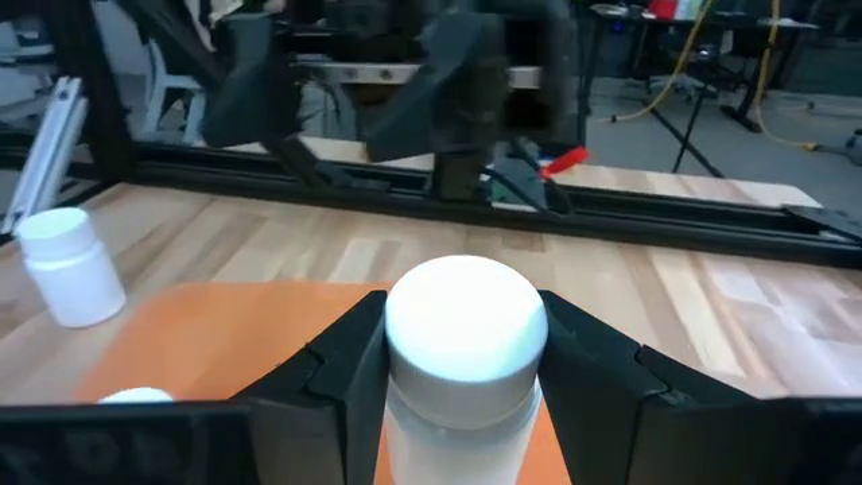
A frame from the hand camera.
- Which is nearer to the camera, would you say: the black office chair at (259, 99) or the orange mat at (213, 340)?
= black office chair
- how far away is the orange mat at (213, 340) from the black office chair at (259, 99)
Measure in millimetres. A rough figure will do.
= 160
